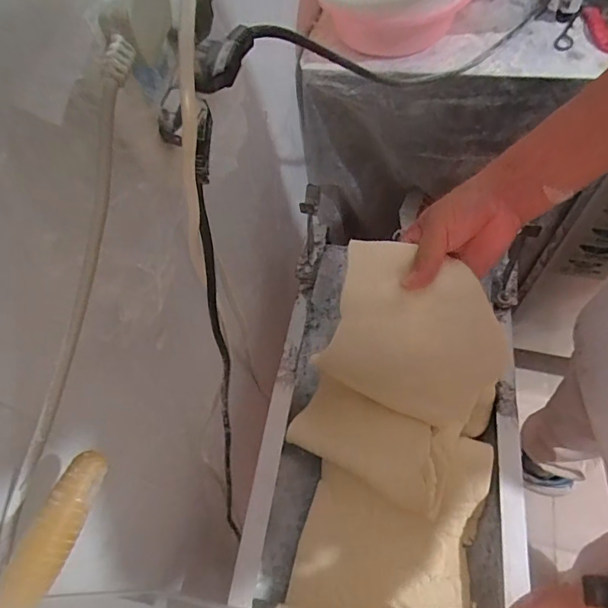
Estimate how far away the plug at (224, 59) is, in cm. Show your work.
Opposite edges: (250, 29), (197, 91)
Physical size ~ 5.8 cm
Size in the image = sqrt((250 - 197)**2 + (91 - 29)**2) = 82 px
Focal length ~ 460 px
Distance = focal length * physical size / size in the image = 460 * 5.8 / 82 = 32.5 cm
